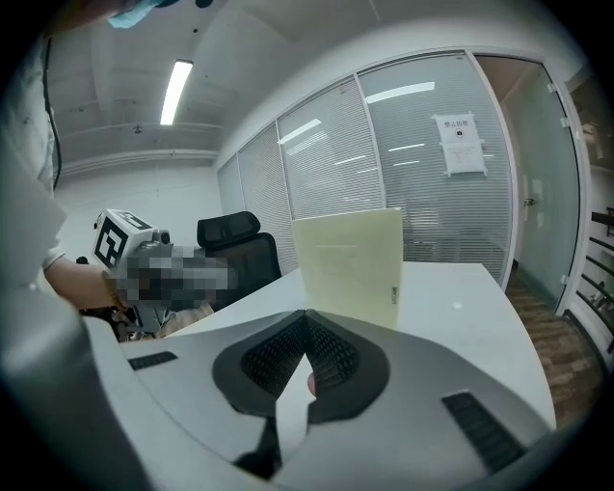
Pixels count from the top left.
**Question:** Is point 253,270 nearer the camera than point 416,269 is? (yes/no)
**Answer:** No.

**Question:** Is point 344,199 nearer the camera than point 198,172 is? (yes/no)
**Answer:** Yes.

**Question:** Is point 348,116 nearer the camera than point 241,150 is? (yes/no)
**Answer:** Yes.

